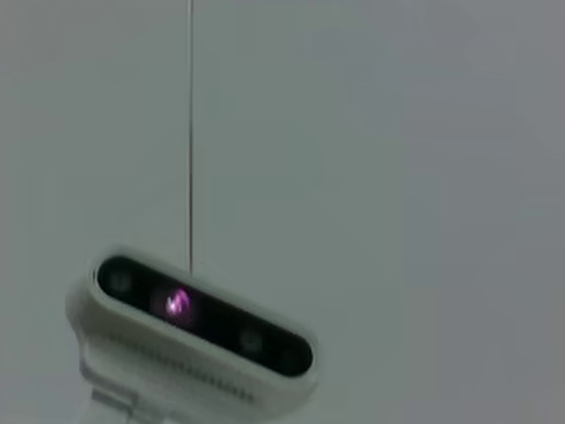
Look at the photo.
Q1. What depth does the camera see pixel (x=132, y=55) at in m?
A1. 0.729

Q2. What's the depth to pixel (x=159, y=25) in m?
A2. 0.729

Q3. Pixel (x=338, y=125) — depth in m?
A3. 0.754

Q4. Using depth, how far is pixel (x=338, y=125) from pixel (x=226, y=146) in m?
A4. 0.080

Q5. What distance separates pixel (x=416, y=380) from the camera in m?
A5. 0.777

